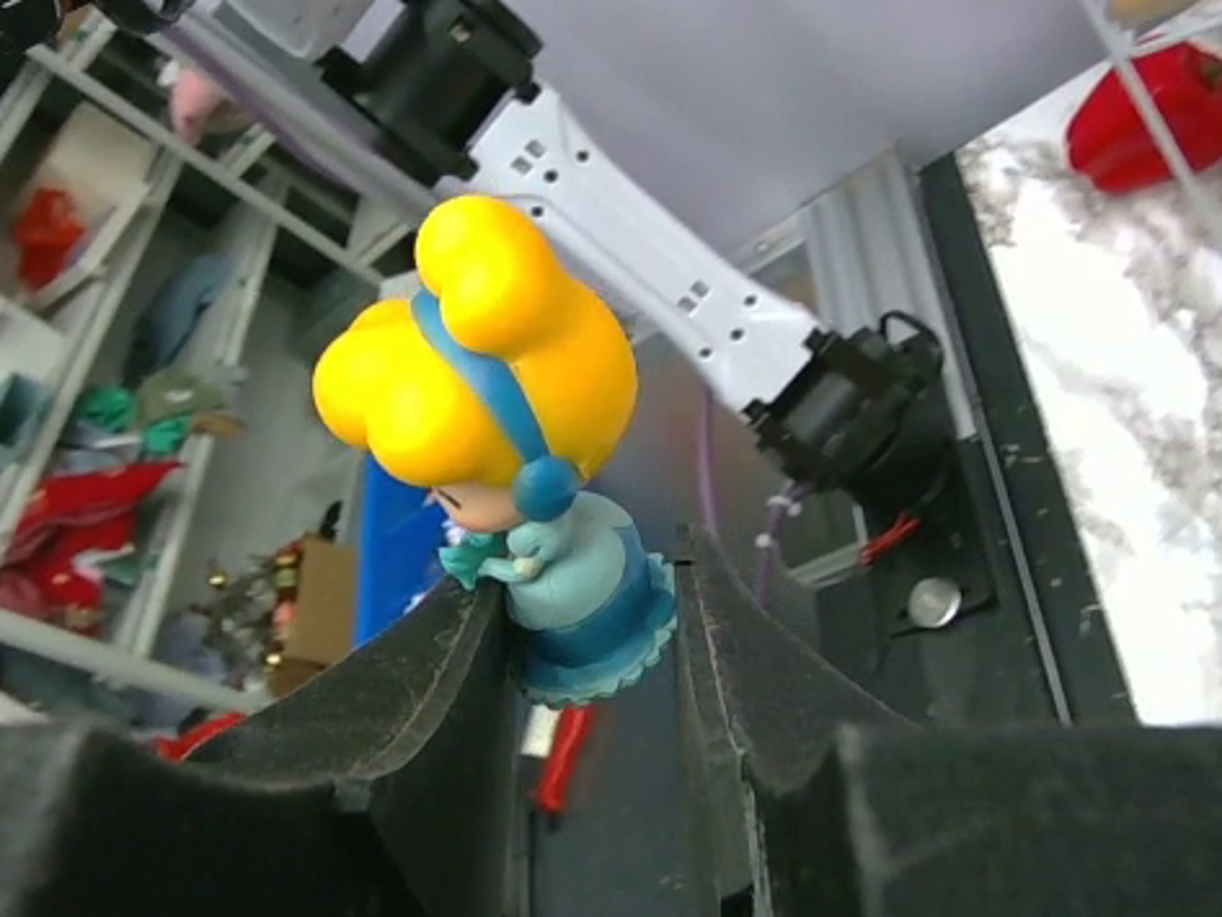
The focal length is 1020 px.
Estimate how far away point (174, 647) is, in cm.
215.5
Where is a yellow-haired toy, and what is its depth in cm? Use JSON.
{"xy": [489, 383], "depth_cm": 10.9}
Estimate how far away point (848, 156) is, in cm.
79.1
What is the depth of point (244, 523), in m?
2.511
